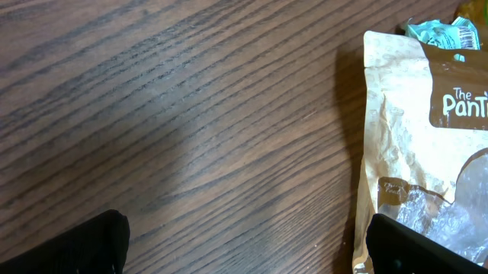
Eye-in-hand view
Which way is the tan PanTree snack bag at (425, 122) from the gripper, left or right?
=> right
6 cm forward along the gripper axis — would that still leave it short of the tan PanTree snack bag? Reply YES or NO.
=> YES
